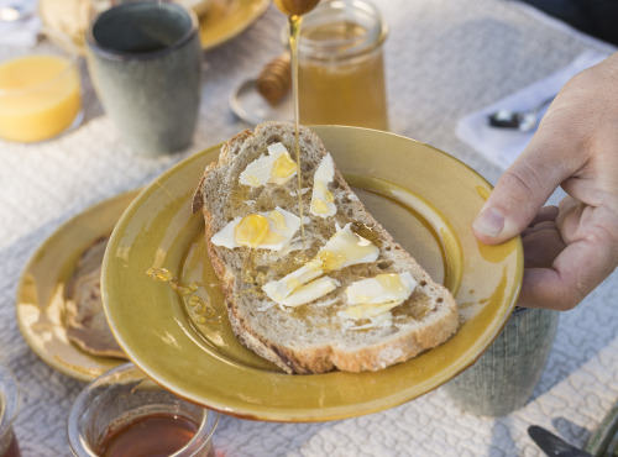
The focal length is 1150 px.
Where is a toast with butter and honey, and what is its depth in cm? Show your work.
Pixel: (312, 261)
Edge pixels: (220, 152), (403, 360)
Apparent size = sqrt((403 - 220)^2 + (360 - 152)^2) = 277 px
True size: about 14.8 cm
Distance = focal length * true size / apparent size = 1150 * 14.8 / 277 = 61.4 cm
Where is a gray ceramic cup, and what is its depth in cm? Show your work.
Pixel: (507, 366)
Edge pixels: (469, 411), (555, 311)
Apparent size = sqrt((555 - 469)^2 + (411 - 311)^2) = 132 px
True size: about 7.5 cm
Distance = focal length * true size / apparent size = 1150 * 7.5 / 132 = 65.3 cm
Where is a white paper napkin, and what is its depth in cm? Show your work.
Pixel: (518, 100)
Edge pixels: (475, 148), (595, 51)
Apparent size = sqrt((595 - 475)^2 + (148 - 51)^2) = 154 px
True size: about 11.6 cm
Distance = focal length * true size / apparent size = 1150 * 11.6 / 154 = 86.6 cm
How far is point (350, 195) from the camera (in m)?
0.659
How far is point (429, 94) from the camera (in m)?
0.926
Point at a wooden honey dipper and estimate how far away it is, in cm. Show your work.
Pixel: (275, 79)
Edge pixels: (268, 103), (284, 53)
Apparent size = sqrt((284 - 268)^2 + (103 - 53)^2) = 52 px
True size: about 4.0 cm
Distance = focal length * true size / apparent size = 1150 * 4.0 / 52 = 88.5 cm
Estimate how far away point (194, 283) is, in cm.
62.9
